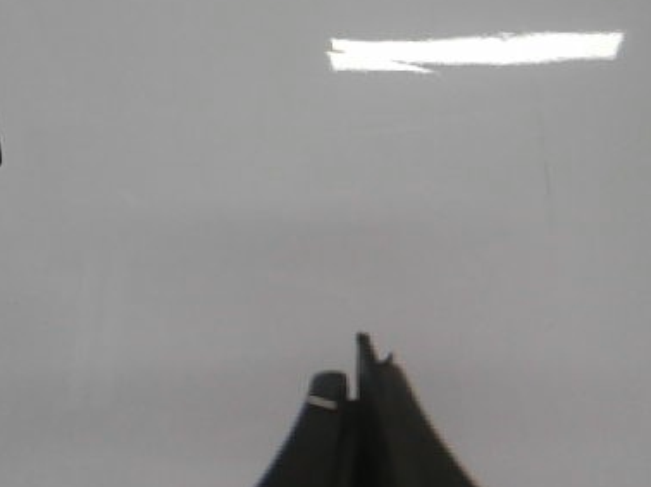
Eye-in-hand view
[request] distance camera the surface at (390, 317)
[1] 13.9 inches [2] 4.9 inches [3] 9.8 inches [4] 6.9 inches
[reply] [1] 13.9 inches
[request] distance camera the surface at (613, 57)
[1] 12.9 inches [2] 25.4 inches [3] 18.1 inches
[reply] [1] 12.9 inches
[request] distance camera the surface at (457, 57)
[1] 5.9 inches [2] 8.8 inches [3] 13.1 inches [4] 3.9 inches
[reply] [3] 13.1 inches
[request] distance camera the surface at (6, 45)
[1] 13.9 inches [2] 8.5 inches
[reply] [1] 13.9 inches
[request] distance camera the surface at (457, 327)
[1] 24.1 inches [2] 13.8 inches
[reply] [2] 13.8 inches
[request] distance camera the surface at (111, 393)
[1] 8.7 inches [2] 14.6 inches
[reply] [2] 14.6 inches
